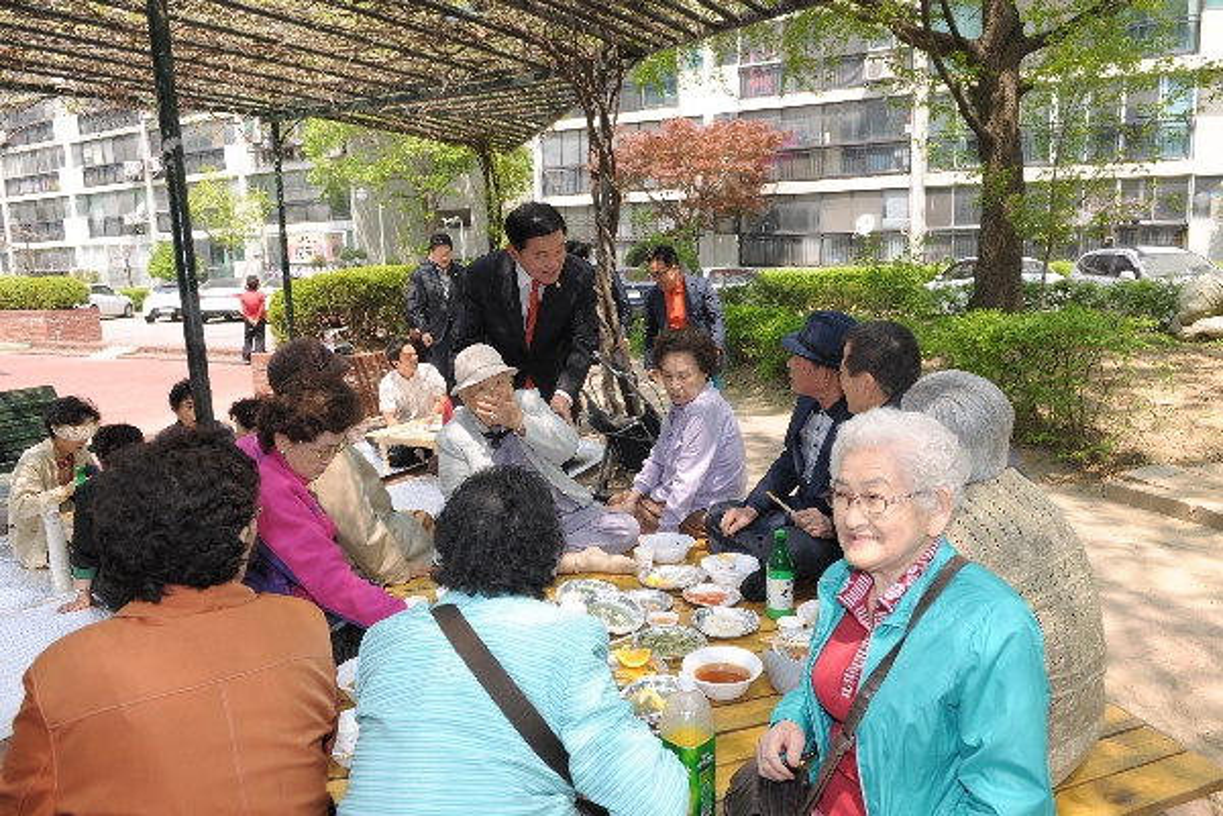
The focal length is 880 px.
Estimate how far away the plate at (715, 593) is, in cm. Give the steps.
Edge pixels: (682, 595), (741, 595)
True span ≈ 21.3 cm
Apparent span = 741 − 682 = 59 px
Depth = focal length × true span / apparent span = 880 × 21.3 / 59 = 317.7 cm
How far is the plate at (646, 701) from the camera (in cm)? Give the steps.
Edge pixels: (621, 690), (675, 690)
True span ≈ 15.4 cm
Apparent span = 675 − 621 = 54 px
Depth = focal length × true span / apparent span = 880 × 15.4 / 54 = 251.0 cm
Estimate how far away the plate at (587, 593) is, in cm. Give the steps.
Edge pixels: (556, 592), (620, 591)
True span ≈ 23.6 cm
Apparent span = √((620 − 556)² + (592 − 591)²) = 64 px
Depth = focal length × true span / apparent span = 880 × 23.6 / 64 = 324.5 cm
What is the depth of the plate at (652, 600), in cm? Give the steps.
Edge pixels: (626, 596), (672, 597)
True span ≈ 16.7 cm
Apparent span = √((672 − 626)² + (597 − 596)²) = 46 px
Depth = focal length × true span / apparent span = 880 × 16.7 / 46 = 319.5 cm
